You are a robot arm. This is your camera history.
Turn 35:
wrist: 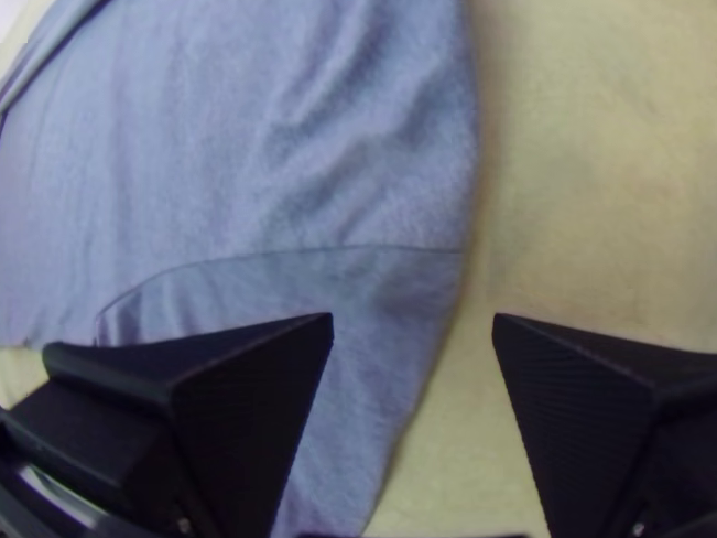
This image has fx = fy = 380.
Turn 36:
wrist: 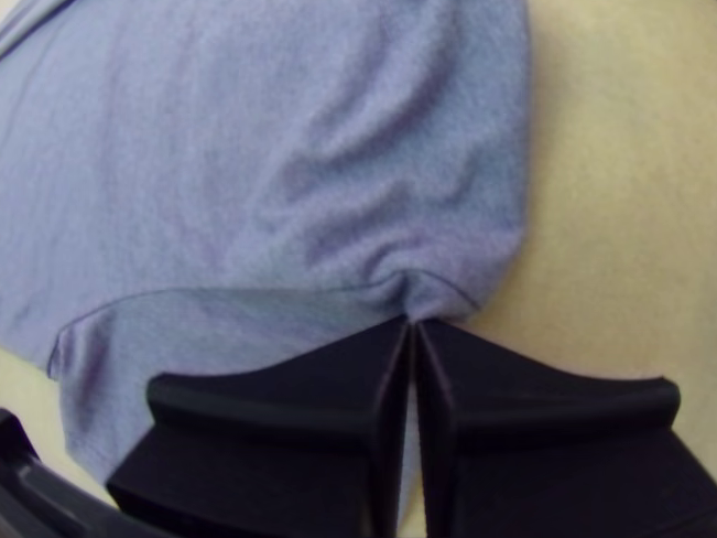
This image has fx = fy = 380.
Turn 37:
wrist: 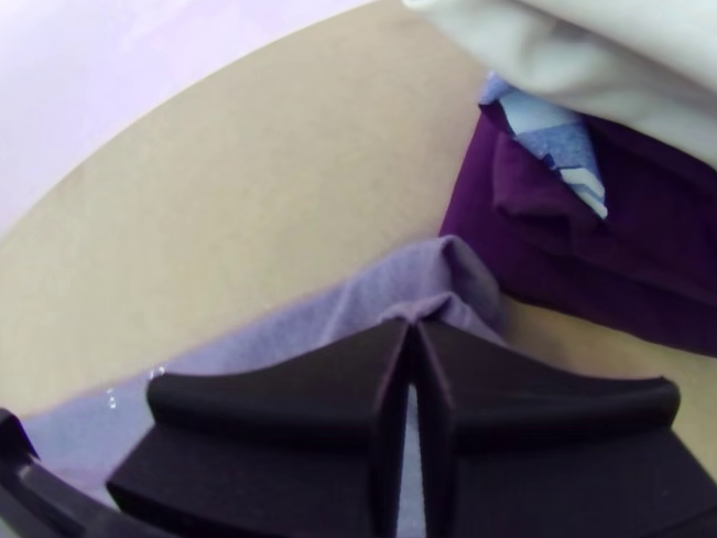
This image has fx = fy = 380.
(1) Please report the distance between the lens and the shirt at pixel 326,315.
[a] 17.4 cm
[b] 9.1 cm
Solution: a
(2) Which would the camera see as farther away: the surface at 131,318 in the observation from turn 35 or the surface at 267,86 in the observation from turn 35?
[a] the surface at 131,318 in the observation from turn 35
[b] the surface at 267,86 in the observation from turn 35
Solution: a
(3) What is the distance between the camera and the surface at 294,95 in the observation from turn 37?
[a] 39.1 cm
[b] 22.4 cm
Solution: b
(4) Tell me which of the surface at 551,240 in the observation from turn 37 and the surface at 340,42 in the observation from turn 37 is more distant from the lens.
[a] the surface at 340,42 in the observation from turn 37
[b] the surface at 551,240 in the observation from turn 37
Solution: a
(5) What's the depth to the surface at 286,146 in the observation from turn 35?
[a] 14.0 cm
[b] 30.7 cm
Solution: a
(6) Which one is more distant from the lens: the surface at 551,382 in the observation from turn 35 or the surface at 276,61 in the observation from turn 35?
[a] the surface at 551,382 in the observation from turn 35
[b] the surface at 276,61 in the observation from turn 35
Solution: b
